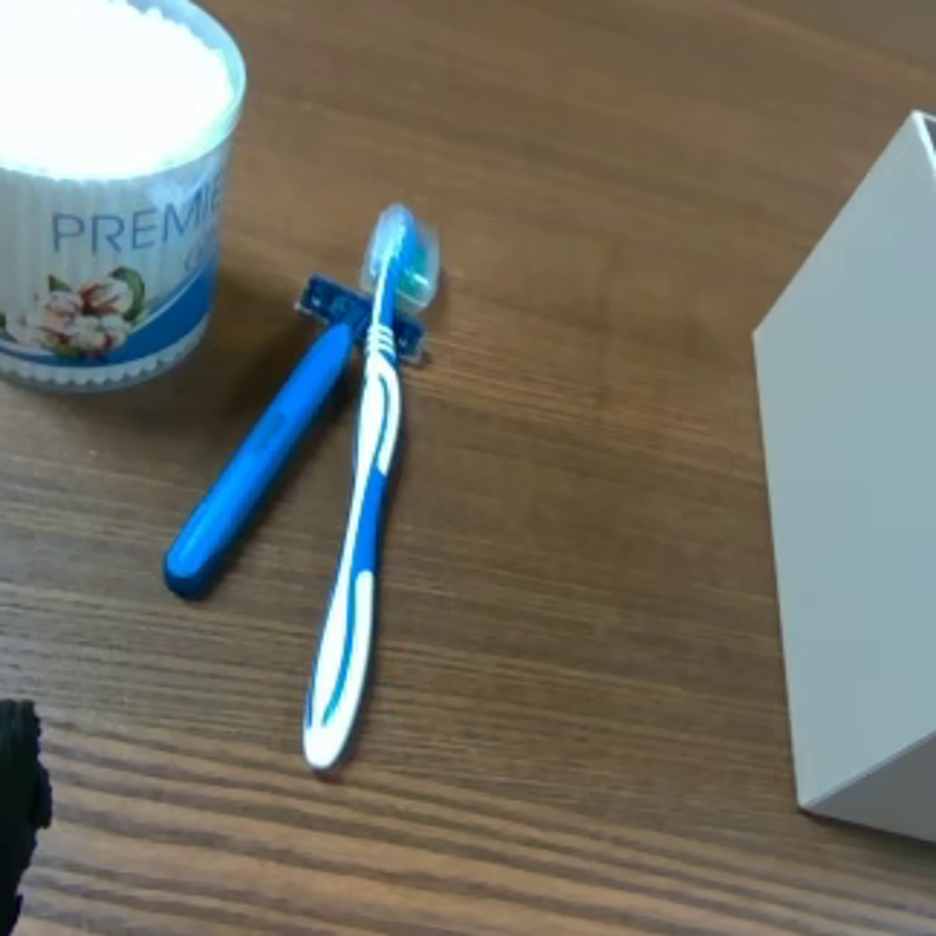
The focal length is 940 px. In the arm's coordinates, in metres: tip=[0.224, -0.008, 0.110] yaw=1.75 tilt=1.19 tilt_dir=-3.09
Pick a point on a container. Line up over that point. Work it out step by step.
Container: pixel (44, 241)
Going straight down, the gripper lands: below the picture
Gap right in the picture ≈ -0.087 m
Gap up in the picture ≈ 0.135 m
Picture right, in the arm's axes = (cos(yaw), sin(yaw)) = (cos(1.75), sin(1.75)) = (-0.178, 0.984)
Picture up, in the arm's axes = (-sin(yaw), cos(yaw)) = (-0.984, -0.178)
Move = gap right · picture right + gap up · picture up = -0.087 · (-0.178, 0.984) + 0.135 · (-0.984, -0.178) = (-0.117, -0.110) m
Target = tip + move = (0.224, -0.008) + (-0.117, -0.110) = (0.107, -0.118) m
Length of the move = √((-0.117)² + (-0.110)²) = 0.161 m
Already lined up (within 0.02 m)? 0.161 ≥ 0.02, so no
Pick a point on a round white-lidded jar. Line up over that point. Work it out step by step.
Round white-lidded jar: pixel (65, 79)
Going straight down, the gripper lands: below the picture
Gap right in the picture ≈ -0.092 m
Gap up in the picture ≈ 0.167 m
Picture right, in the arm's axes = (cos(yaw), sin(yaw)) = (cos(1.75), sin(1.75)) = (-0.178, 0.984)
Picture up, in the arm's axes = (-sin(yaw), cos(yaw)) = (-0.984, -0.178)
Move = gap right · picture right + gap up · picture up = -0.092 · (-0.178, 0.984) + 0.167 · (-0.984, -0.178) = (-0.148, -0.120) m
Target = tip + move = (0.224, -0.008) + (-0.148, -0.120) = (0.076, -0.128) m
Length of the move = √((-0.148)² + (-0.120)²) = 0.191 m
Already lined up (within 0.02 m)? 0.191 ≥ 0.02, so no
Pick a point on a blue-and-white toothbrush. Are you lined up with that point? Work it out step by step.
Blue-and-white toothbrush: pixel (403, 252)
Going straight down, the gripper lands: below the picture
Gap right in the picture ≈ 0.000 m
Gap up in the picture ≈ 0.204 m
Picture right, in the arm's axes = (cos(yaw), sin(yaw)) = (cos(1.75), sin(1.75)) = (-0.178, 0.984)
Picture up, in the arm's axes = (-sin(yaw), cos(yaw)) = (-0.984, -0.178)
Move = gap right · picture right + gap up · picture up = 0.000 · (-0.178, 0.984) + 0.204 · (-0.984, -0.178) = (-0.201, -0.036) m
Target = tip + move = (0.224, -0.008) + (-0.201, -0.036) = (0.023, -0.044) m
Length of the move = √((-0.201)² + (-0.036)²) = 0.204 m
Lined up (within 0.02 m)? 0.204 ≥ 0.02, so no
